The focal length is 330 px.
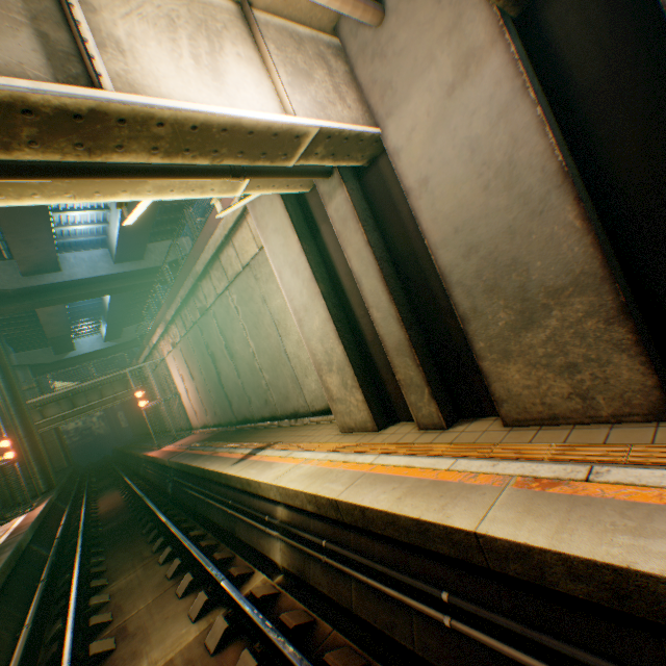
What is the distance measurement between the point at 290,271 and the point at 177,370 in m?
15.3

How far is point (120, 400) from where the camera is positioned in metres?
28.7

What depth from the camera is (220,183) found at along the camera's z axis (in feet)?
15.7

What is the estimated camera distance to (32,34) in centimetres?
239

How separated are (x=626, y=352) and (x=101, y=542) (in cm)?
1426

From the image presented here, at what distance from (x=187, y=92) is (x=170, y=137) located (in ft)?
1.51

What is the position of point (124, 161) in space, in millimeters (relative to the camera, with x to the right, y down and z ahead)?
(-1897, -1556, 3027)

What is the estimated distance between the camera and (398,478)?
13.6 ft

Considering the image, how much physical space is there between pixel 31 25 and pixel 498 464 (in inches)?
215

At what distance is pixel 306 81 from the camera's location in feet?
13.1

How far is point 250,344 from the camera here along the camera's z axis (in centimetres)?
1106

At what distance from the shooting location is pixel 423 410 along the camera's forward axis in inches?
206

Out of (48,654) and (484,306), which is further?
(48,654)

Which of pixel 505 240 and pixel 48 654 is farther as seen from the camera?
pixel 48 654

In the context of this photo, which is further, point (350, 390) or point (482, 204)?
point (350, 390)

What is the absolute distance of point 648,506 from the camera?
2.30 m

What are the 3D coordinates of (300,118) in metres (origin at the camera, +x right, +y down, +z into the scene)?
(-0.35, -2.30, 3.56)

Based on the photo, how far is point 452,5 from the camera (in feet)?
11.1

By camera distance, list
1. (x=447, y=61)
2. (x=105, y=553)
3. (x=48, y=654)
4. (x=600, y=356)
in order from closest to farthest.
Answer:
(x=600, y=356) → (x=447, y=61) → (x=48, y=654) → (x=105, y=553)

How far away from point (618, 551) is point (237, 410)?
1313 cm

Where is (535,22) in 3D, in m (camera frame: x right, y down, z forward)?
(1.96, -3.00, 3.22)

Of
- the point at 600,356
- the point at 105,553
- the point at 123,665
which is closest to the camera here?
the point at 600,356

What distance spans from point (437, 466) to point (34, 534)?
1538cm
